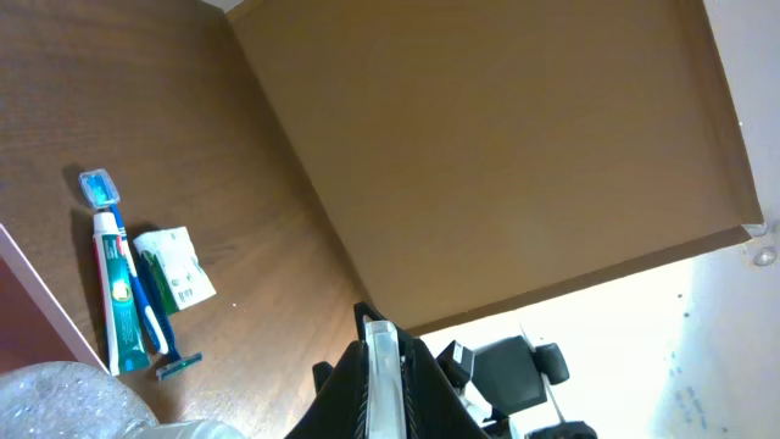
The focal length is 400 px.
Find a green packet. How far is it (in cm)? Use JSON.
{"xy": [163, 245], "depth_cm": 40.4}
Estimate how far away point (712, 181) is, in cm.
75.8
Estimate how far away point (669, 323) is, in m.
2.602
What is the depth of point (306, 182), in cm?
88.5
